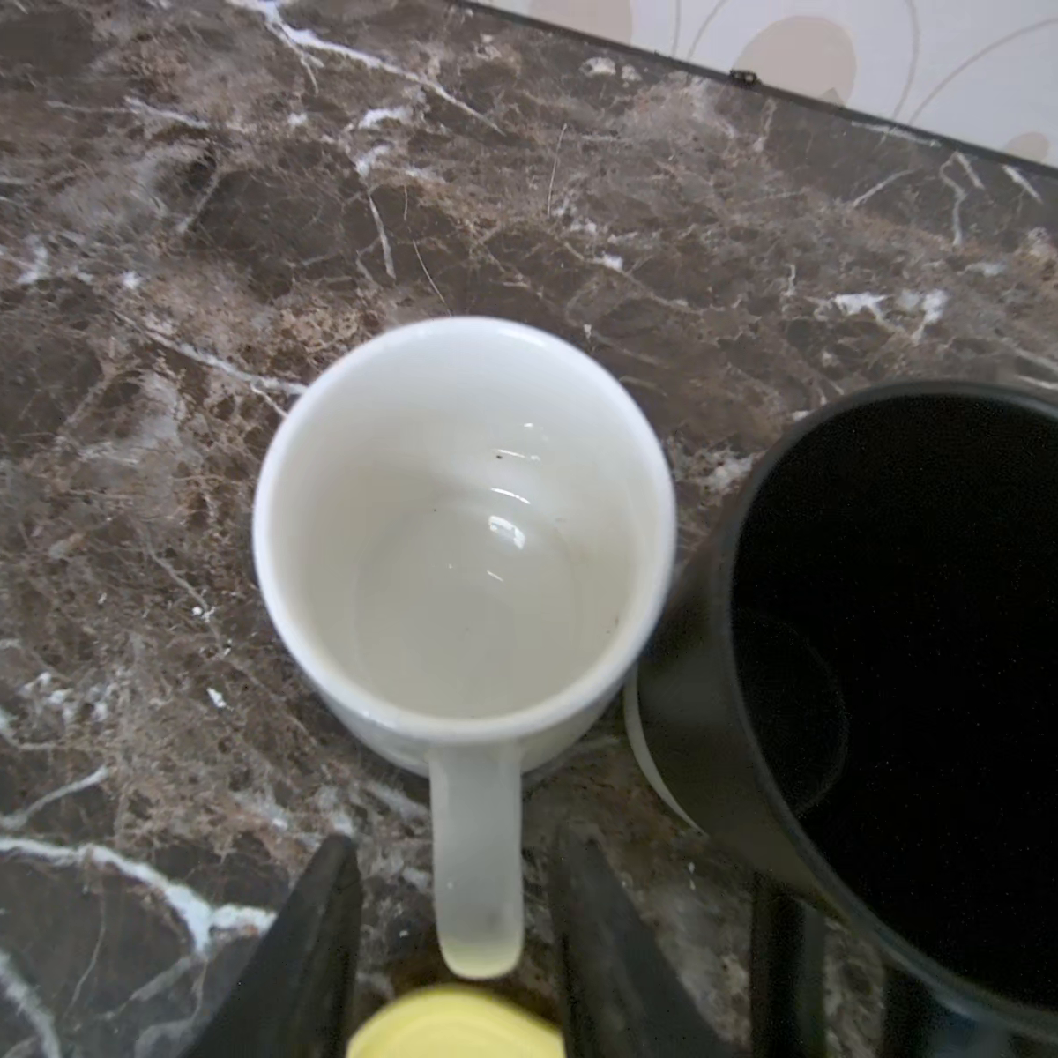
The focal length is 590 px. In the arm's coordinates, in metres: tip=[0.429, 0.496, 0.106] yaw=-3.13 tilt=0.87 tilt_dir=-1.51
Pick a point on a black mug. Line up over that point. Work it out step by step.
Black mug: pixel (984, 697)
Spot straight below the gripper: (453, 853)
Error right in the image ≈ 0.122 m
Error up in the image ≈ 0.028 m
Image right, in the arm's axes = (cos(yaw), sin(yaw)) = (cos(-3.13), sin(-3.13)) = (-1.000, -0.012)
Image up, in the arm's axes = (-sin(yaw), cos(yaw)) = (0.012, -1.000)
Move = error right · image right + error up · image up = 0.122 · (-1.000, -0.012) + 0.028 · (0.012, -1.000) = (-0.122, -0.029) m
Target = tip + move = (0.429, 0.496) + (-0.122, -0.029) = (0.307, 0.467) m
Length of the move = √((-0.122)² + (-0.029)²) = 0.125 m
Already lined up (within 0.02 m)? 0.125 ≥ 0.02, so no
